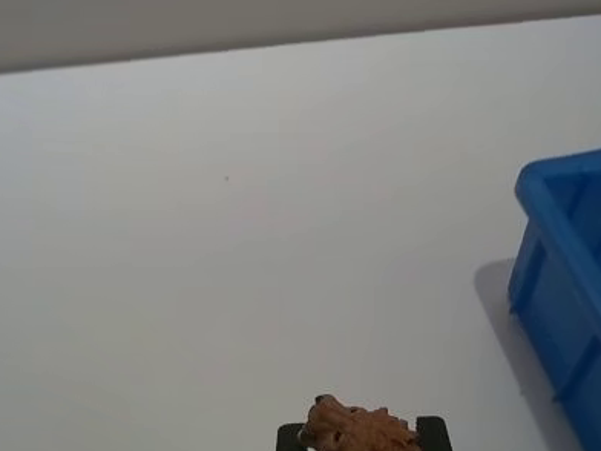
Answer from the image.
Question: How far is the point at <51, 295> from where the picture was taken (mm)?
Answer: 276 mm

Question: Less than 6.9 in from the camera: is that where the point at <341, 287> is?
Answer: no

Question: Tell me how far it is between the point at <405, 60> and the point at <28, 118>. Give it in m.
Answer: 0.244 m

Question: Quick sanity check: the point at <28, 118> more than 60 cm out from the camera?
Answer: no

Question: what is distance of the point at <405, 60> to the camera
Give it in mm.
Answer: 417 mm

